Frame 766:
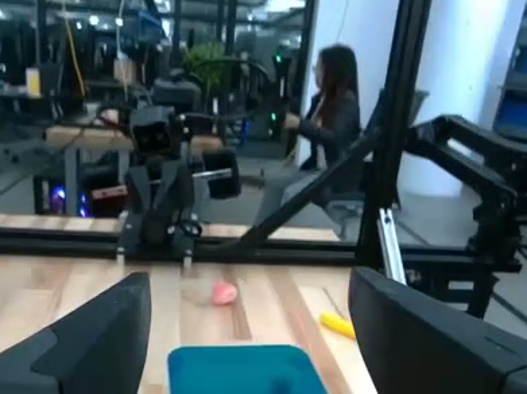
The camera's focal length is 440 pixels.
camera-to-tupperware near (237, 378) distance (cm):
40.4
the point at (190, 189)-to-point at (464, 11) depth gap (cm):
348.6
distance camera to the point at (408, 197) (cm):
422.0
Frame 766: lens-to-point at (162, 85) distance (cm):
56.2
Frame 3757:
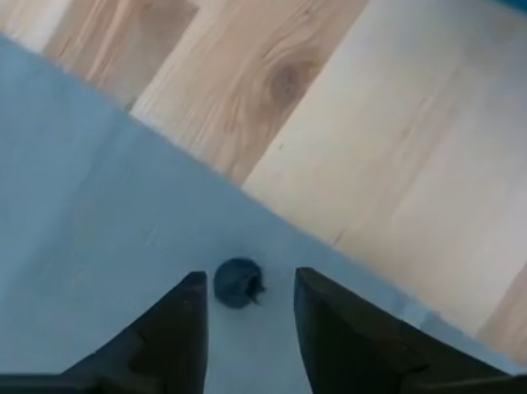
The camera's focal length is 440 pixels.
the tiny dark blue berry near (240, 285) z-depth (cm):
13.6
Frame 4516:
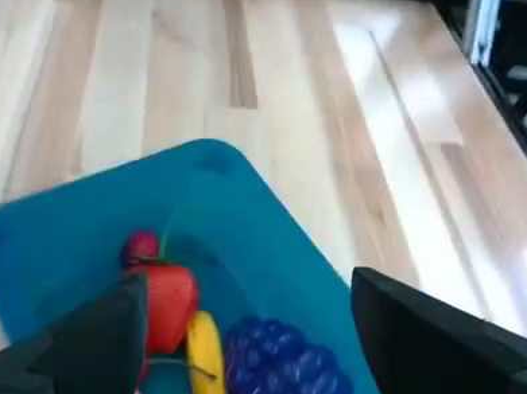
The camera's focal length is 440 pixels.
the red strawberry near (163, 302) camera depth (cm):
19.3
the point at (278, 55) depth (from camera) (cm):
40.5
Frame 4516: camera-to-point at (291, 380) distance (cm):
17.7
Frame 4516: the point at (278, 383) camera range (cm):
17.8
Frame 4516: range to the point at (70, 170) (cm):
26.7
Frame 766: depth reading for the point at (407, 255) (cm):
81.5
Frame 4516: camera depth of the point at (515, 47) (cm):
60.4
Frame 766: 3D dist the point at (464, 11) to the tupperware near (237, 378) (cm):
435.3
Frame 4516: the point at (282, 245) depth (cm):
20.9
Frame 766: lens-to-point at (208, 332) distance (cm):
53.5
